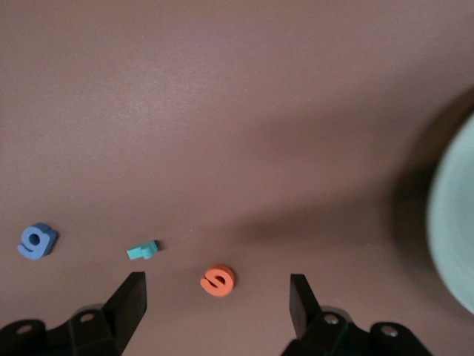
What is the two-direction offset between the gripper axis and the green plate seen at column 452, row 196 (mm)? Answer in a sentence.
It's 158 mm to the right and 43 mm up in the gripper's frame.
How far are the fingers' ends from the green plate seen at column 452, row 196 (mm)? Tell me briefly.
Around 168 mm, I'd say.
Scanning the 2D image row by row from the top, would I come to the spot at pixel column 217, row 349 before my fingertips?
No.
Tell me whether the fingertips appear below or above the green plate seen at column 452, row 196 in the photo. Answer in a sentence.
In the photo, the fingertips are below the green plate seen at column 452, row 196.
